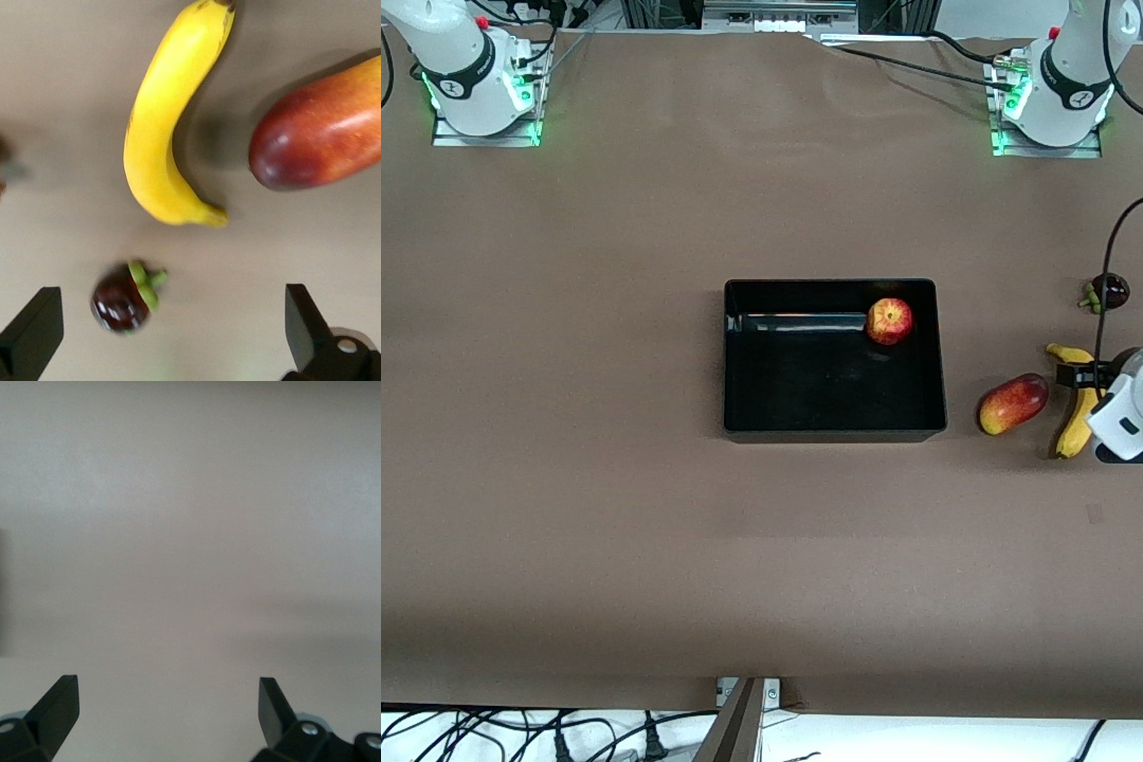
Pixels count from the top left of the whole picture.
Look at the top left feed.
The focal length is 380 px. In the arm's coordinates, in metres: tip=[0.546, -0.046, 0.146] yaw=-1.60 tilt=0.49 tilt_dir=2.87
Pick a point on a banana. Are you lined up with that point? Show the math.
Banana: at (169, 113)
Where the gripper would land: (210, 125)
Gap right in the picture ~ -0.023 m
Gap up in the picture ~ 0.029 m
Picture right, in the arm's axes = (cos(yaw), sin(yaw)) = (cos(-1.60), sin(-1.60)) = (-0.029, -1.000)
Picture up, in the arm's axes = (-sin(yaw), cos(yaw)) = (1.000, -0.029)
Move = gap right * picture right + gap up * picture up = -0.023 * (-0.029, -1.000) + 0.029 * (1.000, -0.029) = (0.030, 0.022) m
New position = tip + move = (0.546, -0.046) + (0.030, 0.022) = (0.576, -0.024) m
Length of the move = sqrt(0.030**2 + 0.022**2) = 0.037 m
Lined up (within 0.02 m)? 0.037 >= 0.02, so no
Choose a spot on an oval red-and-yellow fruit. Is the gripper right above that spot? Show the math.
Oval red-and-yellow fruit: at (338, 122)
Where the gripper would land: (210, 125)
Gap right in the picture ~ 0.081 m
Gap up in the picture ~ 0.034 m
Picture right, in the arm's axes = (cos(yaw), sin(yaw)) = (cos(-1.60), sin(-1.60)) = (-0.029, -1.000)
Picture up, in the arm's axes = (-sin(yaw), cos(yaw)) = (1.000, -0.029)
Move = gap right * picture right + gap up * picture up = 0.081 * (-0.029, -1.000) + 0.034 * (1.000, -0.029) = (0.032, -0.082) m
New position = tip + move = (0.546, -0.046) + (0.032, -0.082) = (0.578, -0.128) m
Length of the move = sqrt(0.032**2 + (-0.082)**2) = 0.088 m
Lined up (within 0.02 m)? 0.088 >= 0.02, so no
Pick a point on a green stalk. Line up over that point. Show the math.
Green stalk: at (139, 274)
Where the gripper would land: (210, 125)
Gap right in the picture ~ -0.066 m
Gap up in the picture ~ -0.158 m
Picture right, in the arm's axes = (cos(yaw), sin(yaw)) = (cos(-1.60), sin(-1.60)) = (-0.029, -1.000)
Picture up, in the arm's axes = (-sin(yaw), cos(yaw)) = (1.000, -0.029)
Move = gap right * picture right + gap up * picture up = -0.066 * (-0.029, -1.000) + (-0.158) * (1.000, -0.029) = (-0.156, 0.071) m
New position = tip + move = (0.546, -0.046) + (-0.156, 0.071) = (0.390, 0.025) m
Length of the move = sqrt((-0.156)**2 + 0.071**2) = 0.171 m
Lined up before the move (within 0.02 m)? 0.171 >= 0.02, so no
